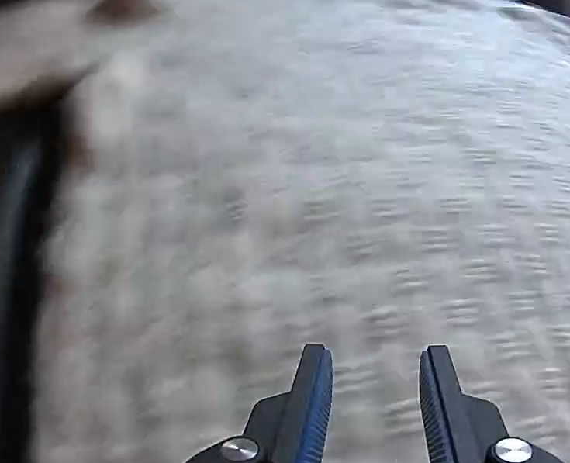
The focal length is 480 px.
Query: Say the depth of the spot at pixel x=380, y=106. (in cm) Digits only.
Result: 26.1
Query: Depth to the spot at pixel x=354, y=347, please. (in cm) Digits only.
Result: 16.5
Query: Estimate how far from the lens the spot at pixel x=523, y=31 is. (in cm) Digits only.
Result: 38.5
Query: Along the optical axis, what's the offset from the spot at pixel x=89, y=364 to the spot at pixel x=212, y=206 (cm)? Digits only.
Result: 4.2
Query: Can you tell me whether the spot at pixel x=414, y=295 or the spot at pixel x=375, y=423 is closer to the camera?
Result: spot at pixel x=375, y=423
